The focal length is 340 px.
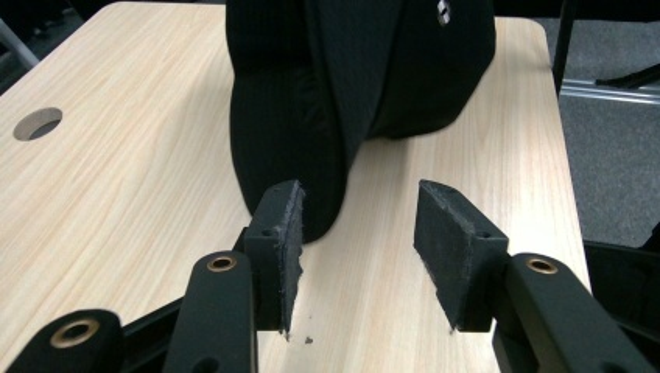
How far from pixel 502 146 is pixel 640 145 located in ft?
4.048

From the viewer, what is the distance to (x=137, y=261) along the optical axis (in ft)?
0.838

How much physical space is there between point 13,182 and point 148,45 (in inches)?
8.61

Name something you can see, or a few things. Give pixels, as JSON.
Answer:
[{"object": "hat", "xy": [351, 86]}]

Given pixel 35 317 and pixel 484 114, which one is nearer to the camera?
pixel 35 317

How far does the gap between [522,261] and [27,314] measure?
12.39 inches

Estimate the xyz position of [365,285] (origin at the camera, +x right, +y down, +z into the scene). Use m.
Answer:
(0.024, 0.068, 0.233)

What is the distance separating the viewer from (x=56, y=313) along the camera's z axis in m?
0.237

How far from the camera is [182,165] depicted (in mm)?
307

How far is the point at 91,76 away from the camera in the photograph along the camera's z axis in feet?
1.298

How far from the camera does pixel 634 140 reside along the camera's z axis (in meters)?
1.144

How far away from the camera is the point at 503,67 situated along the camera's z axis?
350 mm

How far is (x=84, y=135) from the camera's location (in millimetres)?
339

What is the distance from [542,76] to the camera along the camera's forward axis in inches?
13.30

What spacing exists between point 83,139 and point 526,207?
41.1 cm

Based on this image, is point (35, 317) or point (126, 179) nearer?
point (35, 317)

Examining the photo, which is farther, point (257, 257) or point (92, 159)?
point (92, 159)

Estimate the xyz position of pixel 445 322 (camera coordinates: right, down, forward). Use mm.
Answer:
(74, 87, 215)
